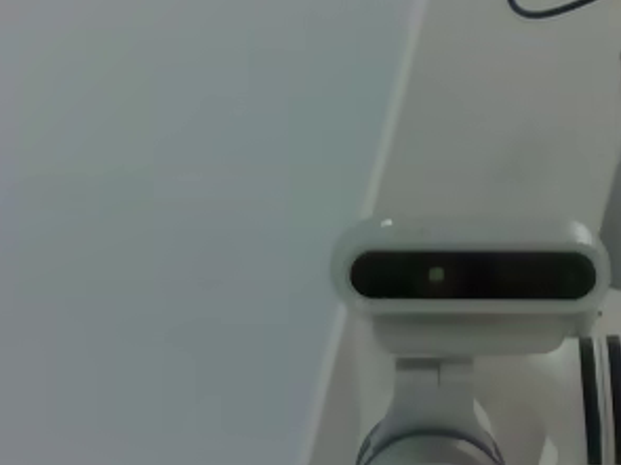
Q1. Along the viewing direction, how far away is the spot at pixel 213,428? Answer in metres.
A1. Approx. 0.85 metres.

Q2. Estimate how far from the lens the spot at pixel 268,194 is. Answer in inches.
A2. Approx. 34 inches.

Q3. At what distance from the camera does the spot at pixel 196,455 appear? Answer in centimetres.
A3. Approx. 85 centimetres.

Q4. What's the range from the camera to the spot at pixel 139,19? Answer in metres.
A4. Approx. 0.86 metres.

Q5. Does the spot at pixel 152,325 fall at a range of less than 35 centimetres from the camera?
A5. No.

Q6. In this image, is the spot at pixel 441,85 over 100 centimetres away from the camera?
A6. Yes.

